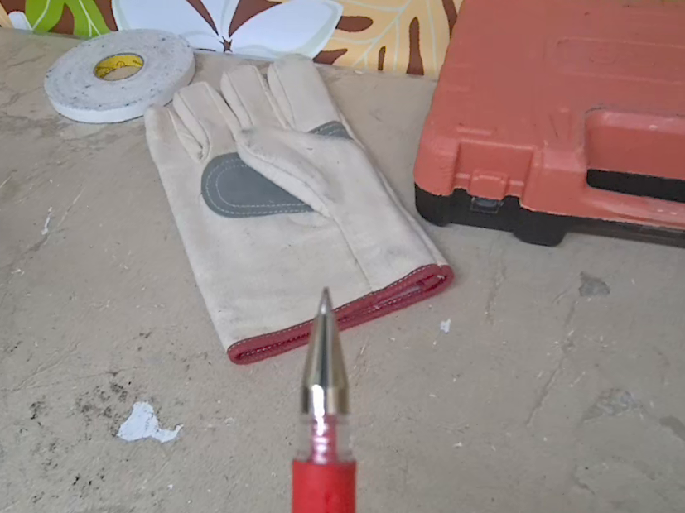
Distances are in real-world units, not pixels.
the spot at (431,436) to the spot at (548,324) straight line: 90 millimetres
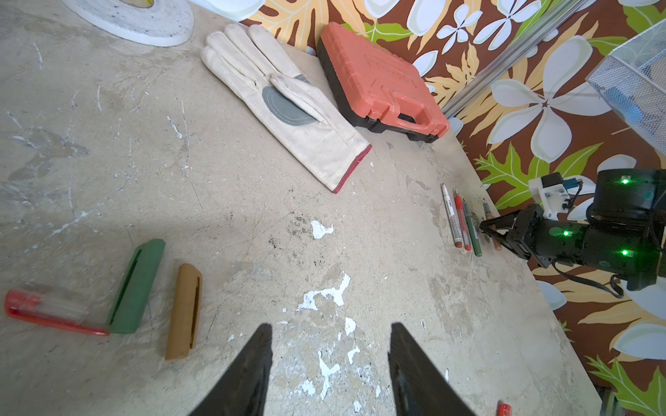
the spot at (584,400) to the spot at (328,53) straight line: 731 millimetres
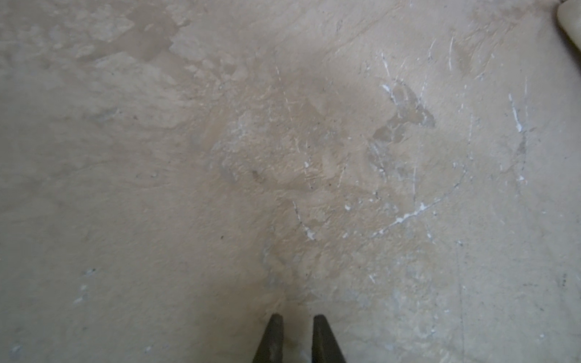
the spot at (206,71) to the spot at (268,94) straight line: 31 millimetres
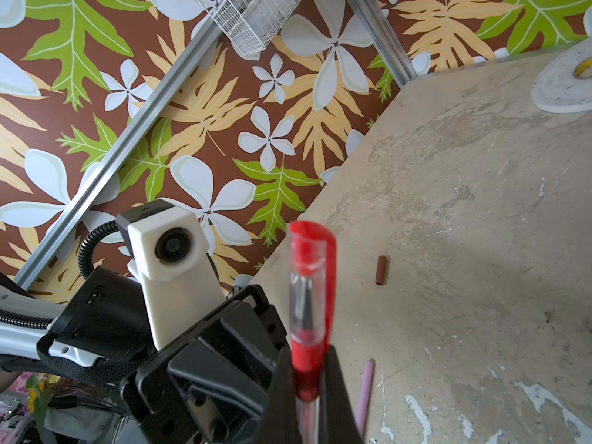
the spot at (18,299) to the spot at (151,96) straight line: 386 millimetres
